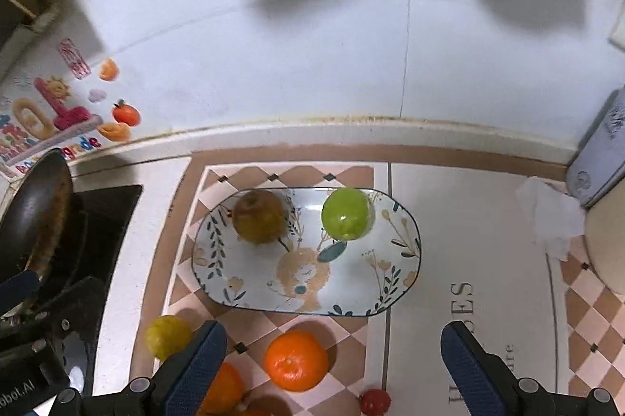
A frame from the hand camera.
Input: What's the depth to the green fruit seen at [346, 215]?
Output: 31.8 centimeters.
Input: will need to grip the green fruit seen at [346, 215], how wide is it
Output: 5.4 centimeters.
Input: Which of the two, the small red tomato seen at [375, 402] or the patterned oval plate, is further from the camera?
Output: The patterned oval plate.
